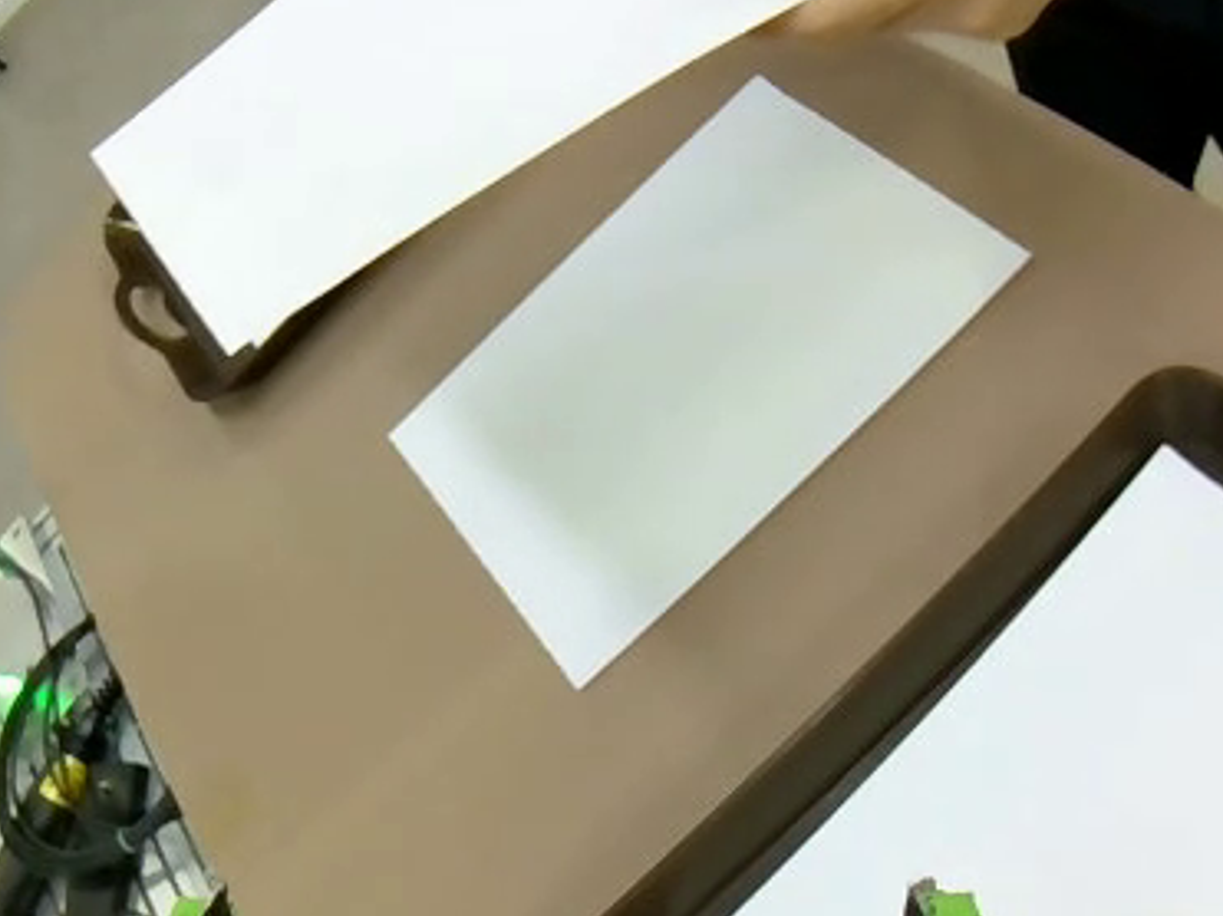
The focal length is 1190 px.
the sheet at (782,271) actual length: 29 centimeters
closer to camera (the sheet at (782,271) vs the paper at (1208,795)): the paper
